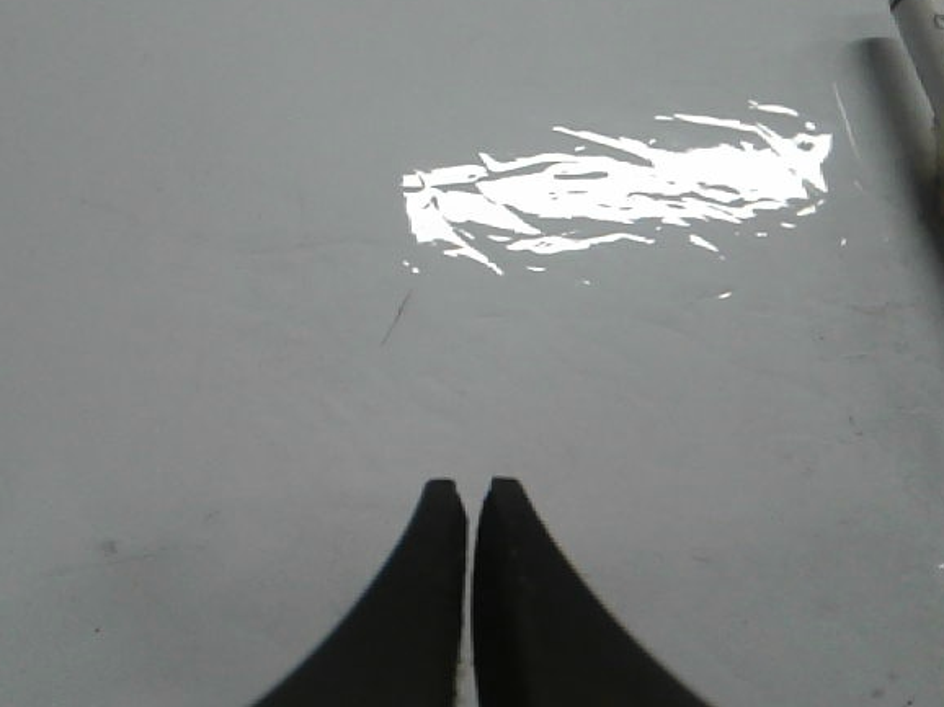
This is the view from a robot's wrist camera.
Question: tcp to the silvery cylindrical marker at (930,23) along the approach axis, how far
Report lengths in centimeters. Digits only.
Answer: 13.7

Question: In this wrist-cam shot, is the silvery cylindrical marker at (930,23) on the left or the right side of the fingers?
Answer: right

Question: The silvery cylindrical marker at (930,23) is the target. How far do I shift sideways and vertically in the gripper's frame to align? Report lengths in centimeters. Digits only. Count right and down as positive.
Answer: 12.8, -6.7

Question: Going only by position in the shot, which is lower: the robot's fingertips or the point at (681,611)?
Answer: the point at (681,611)

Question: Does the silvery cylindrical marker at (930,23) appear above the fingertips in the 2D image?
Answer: yes

